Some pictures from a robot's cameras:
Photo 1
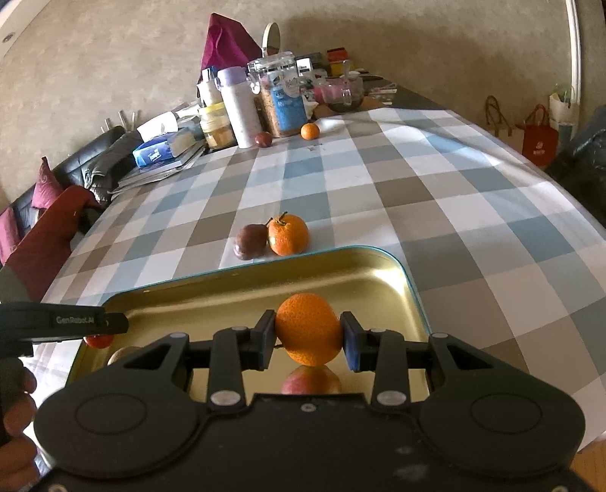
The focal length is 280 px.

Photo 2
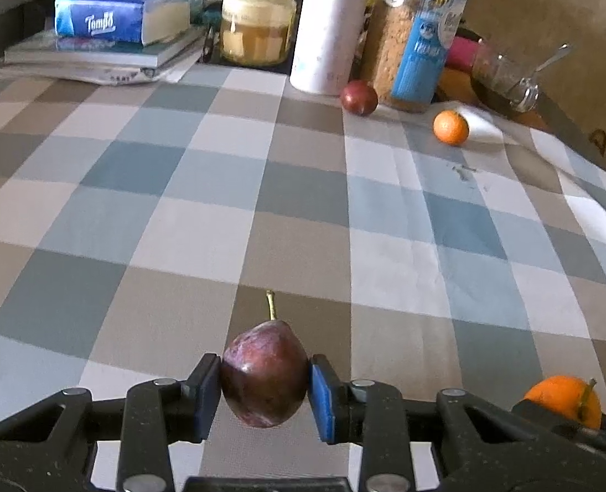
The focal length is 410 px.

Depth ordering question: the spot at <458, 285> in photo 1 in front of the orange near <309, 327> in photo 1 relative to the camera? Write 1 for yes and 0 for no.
0
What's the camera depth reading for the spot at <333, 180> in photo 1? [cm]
38.6 cm
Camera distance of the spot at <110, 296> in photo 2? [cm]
19.7 cm
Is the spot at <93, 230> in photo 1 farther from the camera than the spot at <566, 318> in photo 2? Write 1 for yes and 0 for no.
1
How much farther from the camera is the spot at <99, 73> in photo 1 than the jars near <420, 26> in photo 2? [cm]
88.5 cm
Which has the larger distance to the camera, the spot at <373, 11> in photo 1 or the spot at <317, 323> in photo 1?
The spot at <373, 11> in photo 1
